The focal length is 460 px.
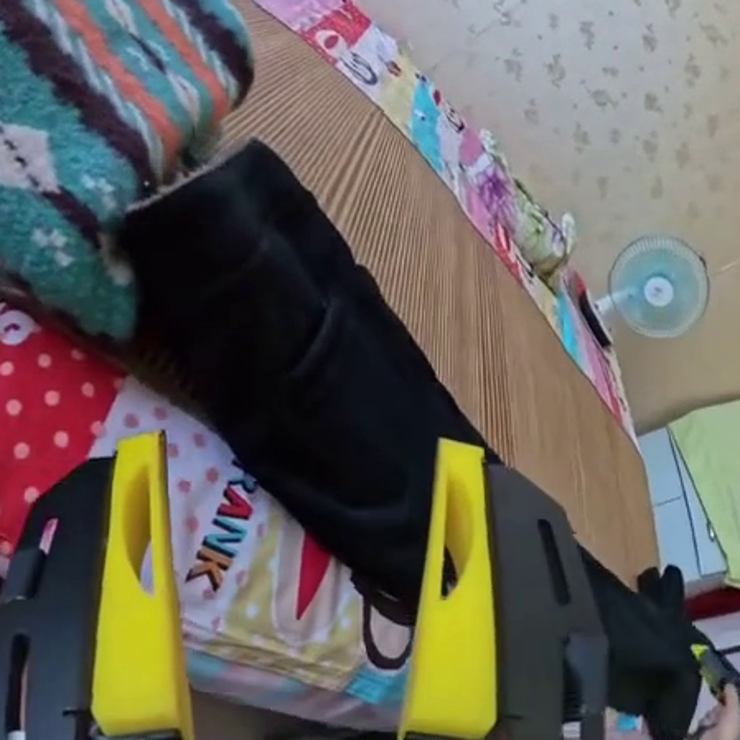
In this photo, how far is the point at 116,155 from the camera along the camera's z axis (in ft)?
0.663

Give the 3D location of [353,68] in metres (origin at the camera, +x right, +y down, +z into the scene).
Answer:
(-0.018, -0.719, 0.999)

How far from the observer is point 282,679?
27.8 centimetres

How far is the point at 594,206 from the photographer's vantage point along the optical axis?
1.779 metres

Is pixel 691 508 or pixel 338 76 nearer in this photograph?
pixel 338 76

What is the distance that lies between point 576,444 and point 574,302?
89.8cm

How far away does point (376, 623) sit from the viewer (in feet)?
1.062

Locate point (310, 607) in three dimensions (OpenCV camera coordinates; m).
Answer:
(-0.038, 0.163, 0.291)

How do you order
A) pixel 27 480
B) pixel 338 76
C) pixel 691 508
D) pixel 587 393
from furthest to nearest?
pixel 691 508, pixel 587 393, pixel 338 76, pixel 27 480

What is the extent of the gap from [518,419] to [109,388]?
67.7cm

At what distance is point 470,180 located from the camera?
1.353 meters

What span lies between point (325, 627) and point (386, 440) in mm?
141

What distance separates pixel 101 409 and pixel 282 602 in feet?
0.560

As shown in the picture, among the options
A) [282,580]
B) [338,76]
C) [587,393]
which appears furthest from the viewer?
[587,393]

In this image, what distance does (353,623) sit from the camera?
311 millimetres

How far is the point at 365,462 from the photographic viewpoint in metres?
0.293

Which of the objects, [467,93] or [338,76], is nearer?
[338,76]

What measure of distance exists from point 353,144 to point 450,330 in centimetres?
34.6

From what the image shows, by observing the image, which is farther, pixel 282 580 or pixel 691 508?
pixel 691 508

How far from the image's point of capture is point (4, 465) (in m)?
0.181

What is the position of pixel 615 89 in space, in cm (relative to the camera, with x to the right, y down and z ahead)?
(91.7, -104.7, 145.5)

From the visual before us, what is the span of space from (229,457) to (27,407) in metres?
0.130

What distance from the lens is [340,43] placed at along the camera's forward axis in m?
1.042
